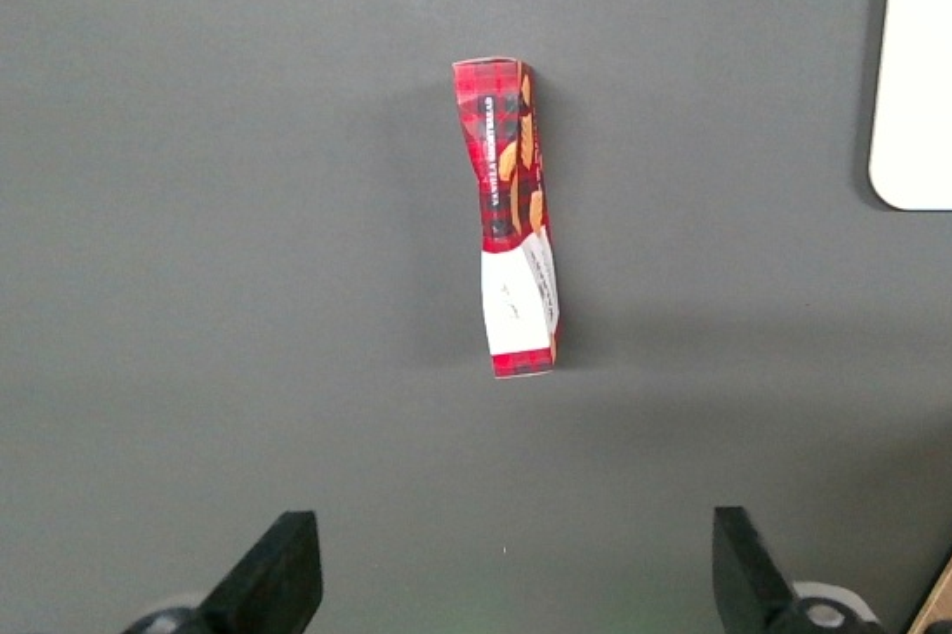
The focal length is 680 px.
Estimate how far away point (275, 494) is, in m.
0.605
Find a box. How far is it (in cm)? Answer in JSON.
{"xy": [518, 245], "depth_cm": 45.1}
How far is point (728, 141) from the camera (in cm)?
52.7
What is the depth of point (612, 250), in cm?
54.8
